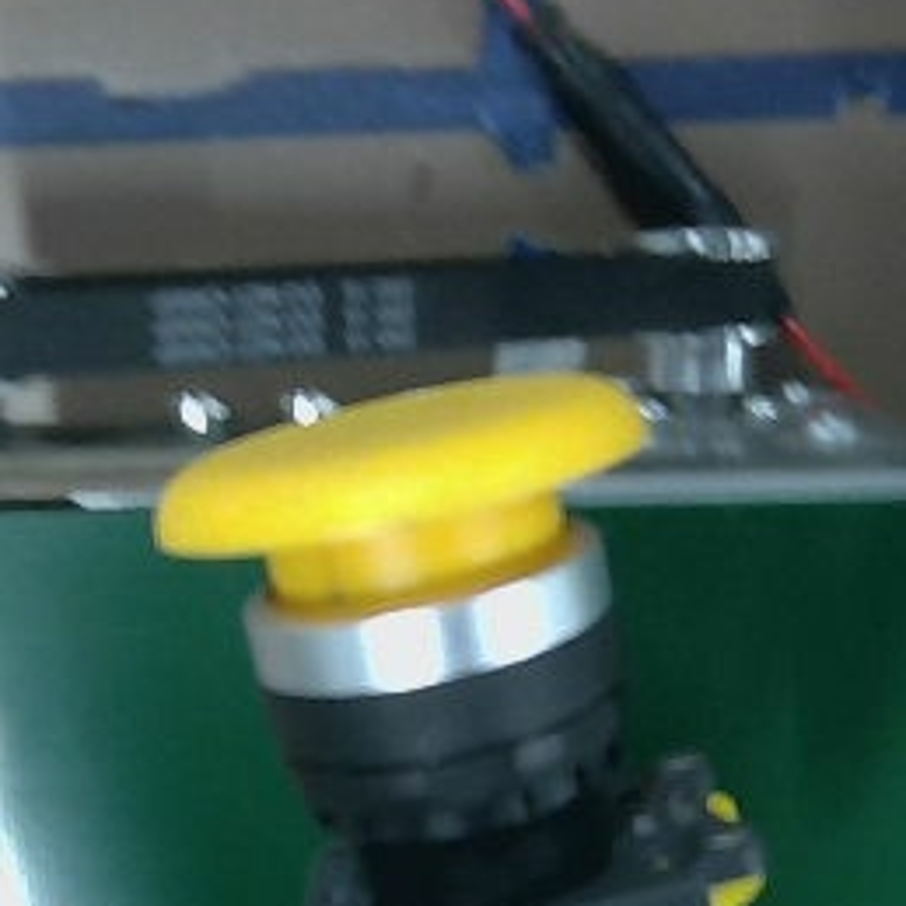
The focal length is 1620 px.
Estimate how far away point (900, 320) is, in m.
0.259
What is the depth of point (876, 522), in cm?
19.4
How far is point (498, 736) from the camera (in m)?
0.139
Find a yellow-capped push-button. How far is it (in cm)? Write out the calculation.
Position in the image: (411, 494)
Edge pixels: (166, 550), (641, 446)
Size in the image = sqrt((641 - 166)**2 + (550 - 446)**2) = 486 px
True size ~ 4.3 cm
Depth = focal length * true size / size in the image = 1620 * 4.3 / 486 = 14.3 cm
